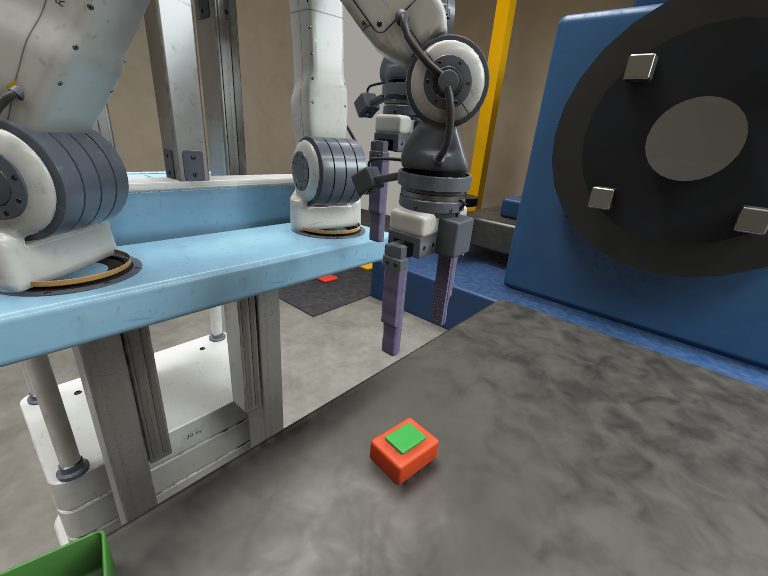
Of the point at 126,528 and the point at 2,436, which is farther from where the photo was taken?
the point at 2,436

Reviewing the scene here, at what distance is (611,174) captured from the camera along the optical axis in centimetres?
184.7

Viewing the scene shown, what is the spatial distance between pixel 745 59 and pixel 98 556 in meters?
2.331

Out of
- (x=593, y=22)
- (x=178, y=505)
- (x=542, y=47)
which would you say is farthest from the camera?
(x=542, y=47)

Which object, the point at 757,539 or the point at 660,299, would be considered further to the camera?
the point at 660,299

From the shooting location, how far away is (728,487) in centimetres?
51.7

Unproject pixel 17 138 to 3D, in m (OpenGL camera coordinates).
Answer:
(-0.308, 0.126, -0.313)

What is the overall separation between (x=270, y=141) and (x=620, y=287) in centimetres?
628.2

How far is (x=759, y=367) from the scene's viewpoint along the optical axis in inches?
72.07

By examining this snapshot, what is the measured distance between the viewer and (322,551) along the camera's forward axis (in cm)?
39.8

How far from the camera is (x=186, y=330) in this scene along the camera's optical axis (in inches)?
95.91

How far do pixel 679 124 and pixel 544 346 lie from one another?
4.426 feet

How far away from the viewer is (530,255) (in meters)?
2.421

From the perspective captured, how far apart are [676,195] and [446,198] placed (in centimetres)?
190.4

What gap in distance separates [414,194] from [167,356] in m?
1.064

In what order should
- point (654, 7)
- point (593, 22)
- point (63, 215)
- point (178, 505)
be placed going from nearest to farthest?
point (63, 215), point (178, 505), point (654, 7), point (593, 22)

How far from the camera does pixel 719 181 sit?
1.597 meters

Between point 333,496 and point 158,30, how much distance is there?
2.076 feet

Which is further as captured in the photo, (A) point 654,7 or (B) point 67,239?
(A) point 654,7

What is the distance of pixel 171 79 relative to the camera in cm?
50.5

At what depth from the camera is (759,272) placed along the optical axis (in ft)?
5.689

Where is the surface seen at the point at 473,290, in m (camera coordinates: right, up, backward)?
(0.606, -0.017, -2.522)

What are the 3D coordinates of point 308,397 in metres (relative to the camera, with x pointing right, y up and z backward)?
(-0.389, -0.564, -1.918)
